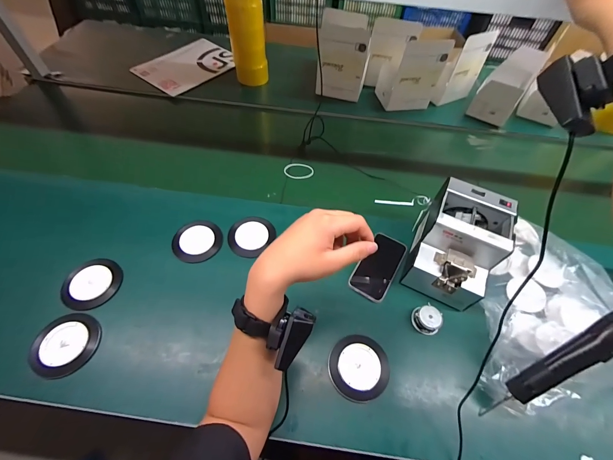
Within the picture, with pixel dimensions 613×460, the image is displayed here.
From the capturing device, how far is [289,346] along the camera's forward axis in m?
0.318

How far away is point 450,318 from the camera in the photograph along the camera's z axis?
0.517m

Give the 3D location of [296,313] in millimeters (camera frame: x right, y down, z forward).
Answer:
(-11, 94, 316)

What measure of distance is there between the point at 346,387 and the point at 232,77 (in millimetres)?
988

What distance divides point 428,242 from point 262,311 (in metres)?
0.339

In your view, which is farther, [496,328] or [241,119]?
[241,119]

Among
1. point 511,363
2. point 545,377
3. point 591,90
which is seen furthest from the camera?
point 511,363

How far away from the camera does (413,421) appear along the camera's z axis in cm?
43.8

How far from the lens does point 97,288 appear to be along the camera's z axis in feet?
1.712

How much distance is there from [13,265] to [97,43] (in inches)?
36.99

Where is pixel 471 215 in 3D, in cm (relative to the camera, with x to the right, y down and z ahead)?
(29.6, -2.7, 50.5)

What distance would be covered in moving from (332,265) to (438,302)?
1.062 feet

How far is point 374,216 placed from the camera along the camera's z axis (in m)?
0.697

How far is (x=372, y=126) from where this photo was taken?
94.3 centimetres

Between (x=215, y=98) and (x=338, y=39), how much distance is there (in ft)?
1.474

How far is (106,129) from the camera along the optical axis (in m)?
1.088

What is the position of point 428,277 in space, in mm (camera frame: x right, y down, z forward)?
(234, 91, 543)

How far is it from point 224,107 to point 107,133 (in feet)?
1.585

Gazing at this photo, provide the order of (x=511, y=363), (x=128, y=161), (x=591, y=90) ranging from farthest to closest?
(x=128, y=161) → (x=511, y=363) → (x=591, y=90)

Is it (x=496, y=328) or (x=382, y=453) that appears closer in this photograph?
(x=382, y=453)

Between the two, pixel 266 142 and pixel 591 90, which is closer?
pixel 591 90

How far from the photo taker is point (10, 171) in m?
0.873

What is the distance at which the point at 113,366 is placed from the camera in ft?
1.494
